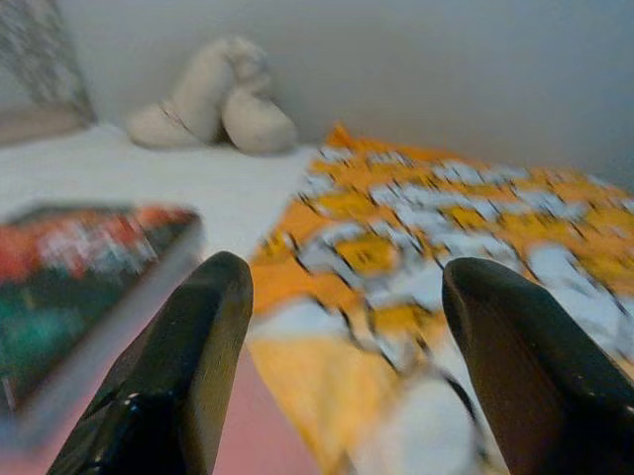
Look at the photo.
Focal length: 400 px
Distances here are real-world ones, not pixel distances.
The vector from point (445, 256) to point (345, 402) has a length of 0.343 m.
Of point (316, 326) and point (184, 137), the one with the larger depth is point (184, 137).
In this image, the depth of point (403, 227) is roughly 0.674 m.
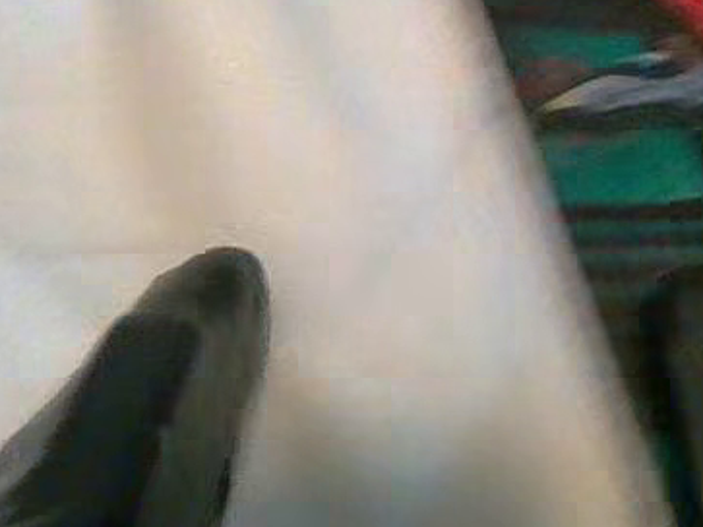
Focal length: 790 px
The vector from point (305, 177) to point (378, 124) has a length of 0.015 m.
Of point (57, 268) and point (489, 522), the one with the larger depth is point (57, 268).
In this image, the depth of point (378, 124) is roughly 0.128 m.
